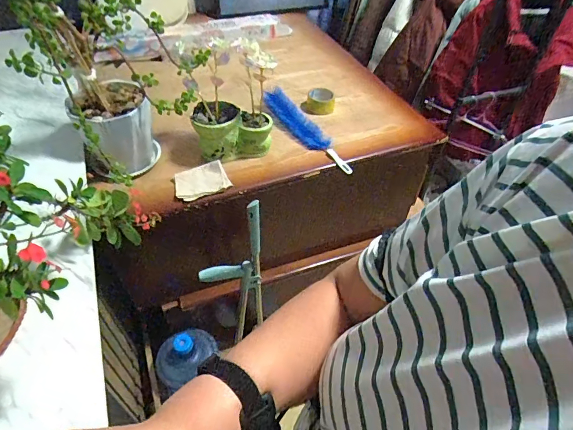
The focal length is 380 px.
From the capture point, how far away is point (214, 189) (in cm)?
93.1

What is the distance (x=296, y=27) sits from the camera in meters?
1.491

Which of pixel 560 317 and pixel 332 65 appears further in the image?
pixel 332 65

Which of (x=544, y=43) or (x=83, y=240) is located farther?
(x=544, y=43)

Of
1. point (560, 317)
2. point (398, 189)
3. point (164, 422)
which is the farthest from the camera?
point (398, 189)

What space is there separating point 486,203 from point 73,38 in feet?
2.584

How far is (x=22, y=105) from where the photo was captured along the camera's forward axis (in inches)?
40.57

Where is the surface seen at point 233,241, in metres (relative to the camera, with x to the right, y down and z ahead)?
(-0.147, 0.073, 1.057)

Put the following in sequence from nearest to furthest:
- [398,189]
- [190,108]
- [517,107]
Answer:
[190,108]
[398,189]
[517,107]

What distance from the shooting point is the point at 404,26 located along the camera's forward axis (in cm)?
139.7

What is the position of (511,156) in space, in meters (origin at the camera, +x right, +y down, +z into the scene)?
(0.154, -0.040, 0.262)

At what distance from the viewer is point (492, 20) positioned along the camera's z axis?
1100mm

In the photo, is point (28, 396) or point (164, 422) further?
point (28, 396)

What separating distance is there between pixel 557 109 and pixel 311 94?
6.167ft

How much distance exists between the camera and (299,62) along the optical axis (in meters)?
1.353

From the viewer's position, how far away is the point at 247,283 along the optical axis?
3.093ft

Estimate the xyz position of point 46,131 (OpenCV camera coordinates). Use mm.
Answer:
(-614, -212, 977)

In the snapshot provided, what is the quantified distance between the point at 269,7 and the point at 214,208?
114.2 cm

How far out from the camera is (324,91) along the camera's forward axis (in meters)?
1.177

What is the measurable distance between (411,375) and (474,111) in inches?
50.58

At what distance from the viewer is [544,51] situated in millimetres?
1232

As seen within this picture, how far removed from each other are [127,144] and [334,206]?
2.016 ft

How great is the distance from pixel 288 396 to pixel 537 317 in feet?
0.719
